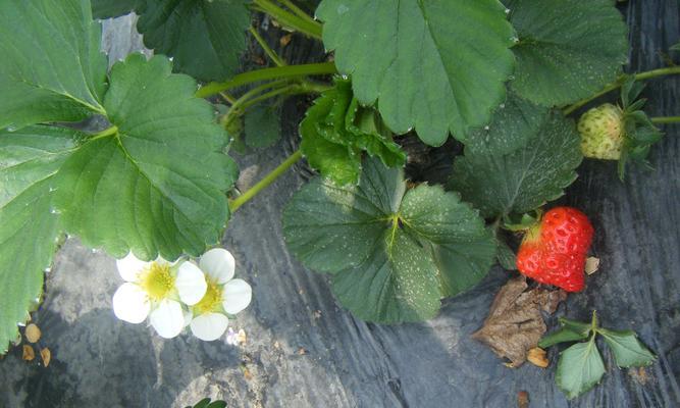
**Question:** Compute the depth of point column 574, row 150 in camera coordinates. No need to be exact. Reply in plain English.
**Answer:** Somewhere near 326 millimeters.

**Question:** Please tell me the depth of the withered leaf at column 517, row 319 as seen from the camera. No need to be exact. Reply in plain English.
**Answer:** 352 millimeters from the camera.

**Question:** How far does the camera sit from the green leaf at column 387, row 243? No need to be exact. Reply in plain English.
**Answer:** 340 millimeters.

**Question:** Say the depth of the unripe green strawberry at column 603, row 132. No need to be exact. Reply in plain English.
**Answer:** The depth is 325 millimeters.

**Question:** Estimate depth: the white strawberry flower at column 157, row 293. No need to be exact. Reply in plain English.
**Answer:** The depth is 324 millimeters.

**Question:** Find the distance between the green stem at column 267, row 75 and the camera. No need to be exact. Reply in plain English.
**Answer:** Somewhere near 325 millimeters.

**Question:** How far off is the red ripe strawberry at column 557, row 249 from point column 574, row 150? No need to be exact. Reply in plain English.
**Answer:** 34 millimeters

